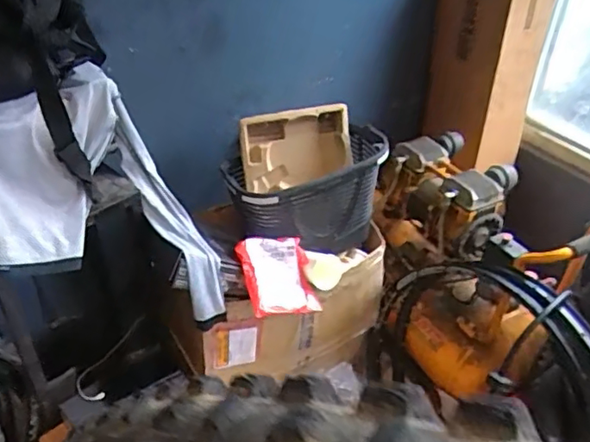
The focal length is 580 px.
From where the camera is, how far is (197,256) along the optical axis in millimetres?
1046

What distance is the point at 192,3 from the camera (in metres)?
1.18

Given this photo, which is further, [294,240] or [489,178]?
[489,178]

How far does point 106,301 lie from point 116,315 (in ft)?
0.15

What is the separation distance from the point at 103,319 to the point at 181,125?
521 mm

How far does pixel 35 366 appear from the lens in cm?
101.6

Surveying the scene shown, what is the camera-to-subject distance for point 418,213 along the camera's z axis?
1.46 meters

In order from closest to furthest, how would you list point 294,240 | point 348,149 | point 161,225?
point 161,225
point 294,240
point 348,149

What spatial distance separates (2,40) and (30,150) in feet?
0.58

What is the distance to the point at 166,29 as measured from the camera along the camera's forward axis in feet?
3.87

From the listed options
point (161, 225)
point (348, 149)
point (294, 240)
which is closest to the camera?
point (161, 225)

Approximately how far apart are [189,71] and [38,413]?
80.4cm

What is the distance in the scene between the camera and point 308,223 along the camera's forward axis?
1189 millimetres

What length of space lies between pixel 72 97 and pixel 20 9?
0.16 m

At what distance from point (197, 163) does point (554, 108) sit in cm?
125.5

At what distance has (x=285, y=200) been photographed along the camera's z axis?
110.1 centimetres

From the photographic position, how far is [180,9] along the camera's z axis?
117.1cm

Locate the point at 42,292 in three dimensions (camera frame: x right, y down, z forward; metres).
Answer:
(-0.578, 0.164, 1.272)

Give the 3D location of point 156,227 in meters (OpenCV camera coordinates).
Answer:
(-0.256, 0.013, 1.049)

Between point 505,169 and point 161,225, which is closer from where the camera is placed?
point 161,225

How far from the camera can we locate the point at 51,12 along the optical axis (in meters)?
0.85

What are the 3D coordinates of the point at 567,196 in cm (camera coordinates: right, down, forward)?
(68.0, -6.3, 154.6)

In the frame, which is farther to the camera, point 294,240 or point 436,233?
point 436,233
